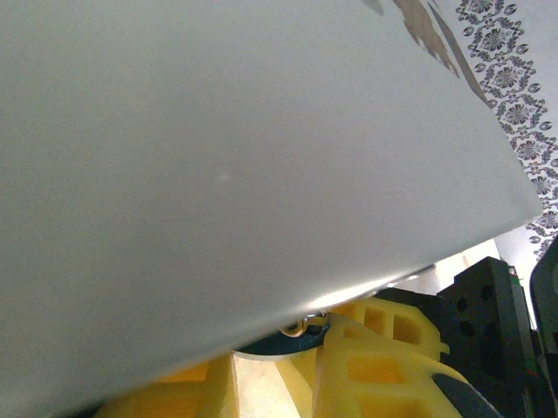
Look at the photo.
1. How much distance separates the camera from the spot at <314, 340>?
0.079m
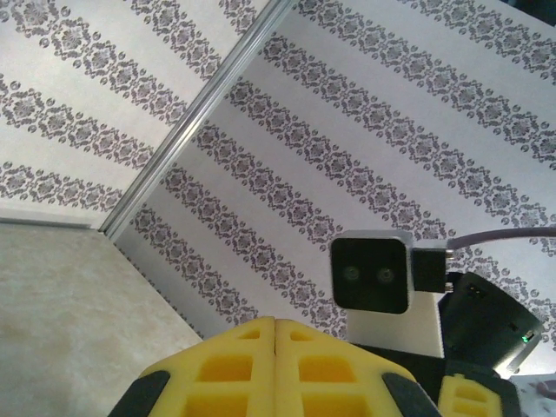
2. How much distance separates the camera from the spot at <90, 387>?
0.447m
